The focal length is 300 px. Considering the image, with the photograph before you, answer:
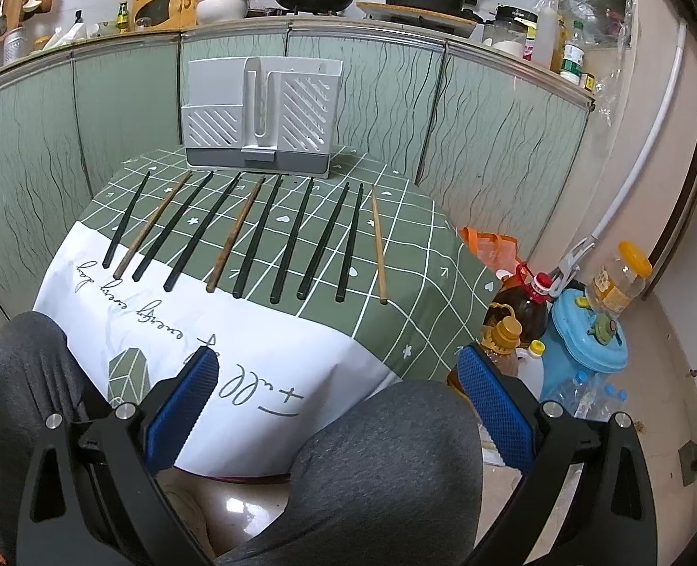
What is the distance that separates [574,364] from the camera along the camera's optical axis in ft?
1.78

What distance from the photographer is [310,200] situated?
0.38 meters

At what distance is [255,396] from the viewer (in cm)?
18.9

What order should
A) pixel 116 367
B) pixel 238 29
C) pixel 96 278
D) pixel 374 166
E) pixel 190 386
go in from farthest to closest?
pixel 238 29, pixel 374 166, pixel 96 278, pixel 116 367, pixel 190 386

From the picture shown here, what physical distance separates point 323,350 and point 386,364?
0.237 ft

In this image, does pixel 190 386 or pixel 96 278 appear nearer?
pixel 190 386

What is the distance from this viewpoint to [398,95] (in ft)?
2.20

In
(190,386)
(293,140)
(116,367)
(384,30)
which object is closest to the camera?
(190,386)

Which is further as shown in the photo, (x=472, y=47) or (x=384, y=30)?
(x=384, y=30)

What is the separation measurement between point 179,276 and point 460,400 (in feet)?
0.91

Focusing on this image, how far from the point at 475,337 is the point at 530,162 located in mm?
604

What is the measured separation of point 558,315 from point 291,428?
70.6 cm

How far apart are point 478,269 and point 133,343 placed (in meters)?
0.40

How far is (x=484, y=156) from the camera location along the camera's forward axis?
69.9 centimetres

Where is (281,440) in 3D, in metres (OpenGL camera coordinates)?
(-0.050, -0.123, -0.203)

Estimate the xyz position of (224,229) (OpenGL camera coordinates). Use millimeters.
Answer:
(-137, 58, -305)

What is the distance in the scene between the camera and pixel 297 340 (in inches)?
8.70

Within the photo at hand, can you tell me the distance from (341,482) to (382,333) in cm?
13.0

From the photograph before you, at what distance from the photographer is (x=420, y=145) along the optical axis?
74.6 cm

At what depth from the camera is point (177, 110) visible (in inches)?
33.17

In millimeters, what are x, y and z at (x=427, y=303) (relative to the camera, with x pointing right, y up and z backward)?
(80, -22, -294)

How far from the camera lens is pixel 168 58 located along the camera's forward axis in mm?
663

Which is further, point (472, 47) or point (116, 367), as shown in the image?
point (472, 47)
